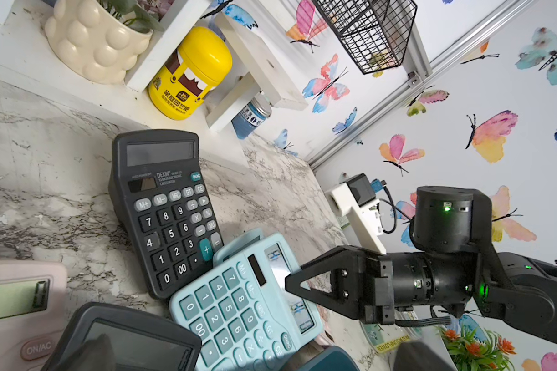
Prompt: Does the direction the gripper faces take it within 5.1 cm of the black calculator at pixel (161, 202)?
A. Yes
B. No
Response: B

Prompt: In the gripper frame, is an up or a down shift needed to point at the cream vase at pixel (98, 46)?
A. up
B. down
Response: A

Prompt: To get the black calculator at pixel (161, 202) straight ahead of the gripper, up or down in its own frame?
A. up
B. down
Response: B

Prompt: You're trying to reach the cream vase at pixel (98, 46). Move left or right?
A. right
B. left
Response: B

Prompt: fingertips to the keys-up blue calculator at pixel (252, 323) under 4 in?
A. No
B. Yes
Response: A

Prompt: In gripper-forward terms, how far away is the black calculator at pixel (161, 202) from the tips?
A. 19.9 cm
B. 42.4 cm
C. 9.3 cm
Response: A

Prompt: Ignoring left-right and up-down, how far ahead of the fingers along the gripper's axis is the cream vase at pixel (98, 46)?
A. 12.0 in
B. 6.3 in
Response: A

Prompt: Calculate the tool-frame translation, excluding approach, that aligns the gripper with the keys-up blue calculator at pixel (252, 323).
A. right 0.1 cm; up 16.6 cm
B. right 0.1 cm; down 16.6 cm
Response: B

